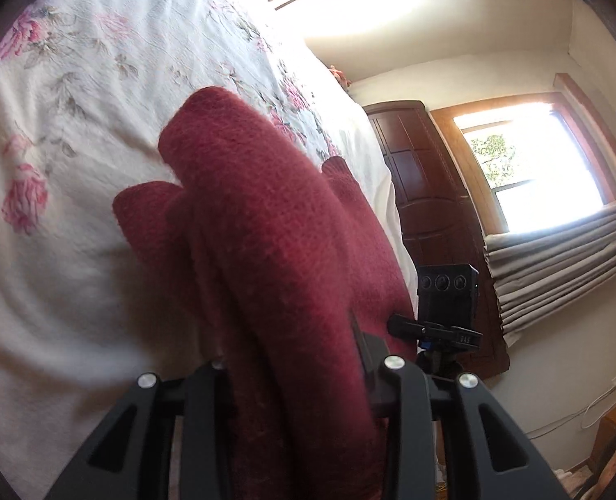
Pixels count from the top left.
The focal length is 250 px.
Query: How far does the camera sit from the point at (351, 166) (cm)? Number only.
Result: 91.1
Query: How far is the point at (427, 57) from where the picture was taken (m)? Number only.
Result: 1.501
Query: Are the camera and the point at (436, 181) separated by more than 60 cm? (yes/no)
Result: Yes
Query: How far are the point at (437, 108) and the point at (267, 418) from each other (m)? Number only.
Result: 1.996
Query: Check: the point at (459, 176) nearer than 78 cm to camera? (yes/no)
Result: No
